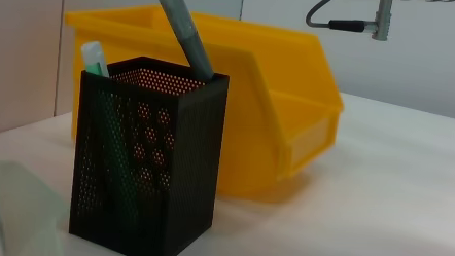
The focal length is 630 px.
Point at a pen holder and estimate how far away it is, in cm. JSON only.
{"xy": [151, 120], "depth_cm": 37.4}
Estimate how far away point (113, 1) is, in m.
0.694
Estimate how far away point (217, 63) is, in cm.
47.4
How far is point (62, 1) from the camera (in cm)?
62.1
